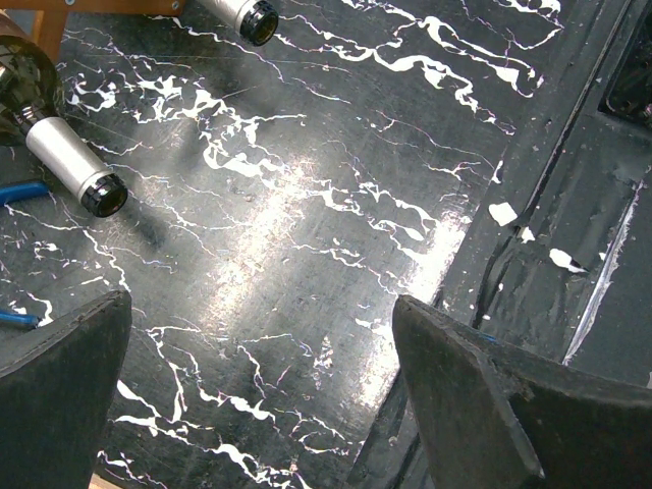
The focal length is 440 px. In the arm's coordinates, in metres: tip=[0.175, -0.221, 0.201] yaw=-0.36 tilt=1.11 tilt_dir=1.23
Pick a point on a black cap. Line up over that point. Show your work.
Black cap: pixel (105, 198)
Going straight down, the gripper lands at: (271, 330)
Error right in the picture ≈ -0.100 m
Error up in the picture ≈ 0.075 m
Picture right, in the arm's axes = (cos(yaw), sin(yaw)) = (cos(-0.36), sin(-0.36)) = (0.936, -0.352)
Picture up, in the arm's axes = (-sin(yaw), cos(yaw)) = (0.352, 0.936)
Move = error right × picture right + error up × picture up = -0.100 × (0.936, -0.352) + 0.075 × (0.352, 0.936) = (-0.067, 0.105) m
Target = tip + move = (0.175, -0.221) + (-0.067, 0.105) = (0.108, -0.116) m
Distance to move = √((-0.067)² + 0.105²) = 0.125 m
Lined up already (within 0.02 m)? 0.125 ≥ 0.02, so no
